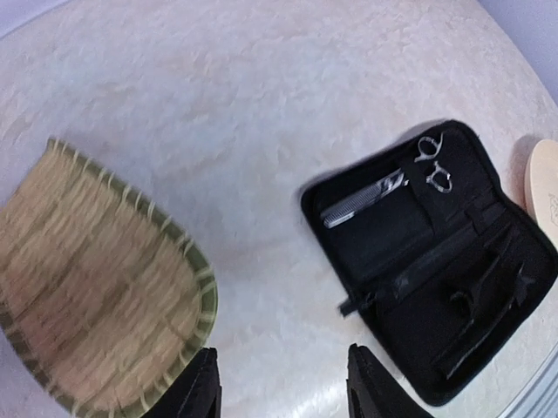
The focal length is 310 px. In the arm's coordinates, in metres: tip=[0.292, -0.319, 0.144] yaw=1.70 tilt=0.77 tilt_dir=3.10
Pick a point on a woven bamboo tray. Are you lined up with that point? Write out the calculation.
Woven bamboo tray: at (109, 291)
Spot straight below the gripper: (253, 328)
Offset right in the image ~ -0.113 m
Offset up in the image ~ 0.024 m
Image right, in the arm's axes = (cos(yaw), sin(yaw)) = (cos(1.70), sin(1.70)) = (-0.129, 0.992)
Image up, in the arm's axes = (-sin(yaw), cos(yaw)) = (-0.992, -0.129)
Move = offset right * image right + offset up * image up = -0.113 * (-0.129, 0.992) + 0.024 * (-0.992, -0.129) = (-0.009, -0.115) m
New position = tip + move = (0.292, -0.319) + (-0.009, -0.115) = (0.283, -0.434) m
Distance to move = sqrt((-0.009)**2 + (-0.115)**2) = 0.115 m
Lined up (within 0.02 m)? 0.115 >= 0.02, so no
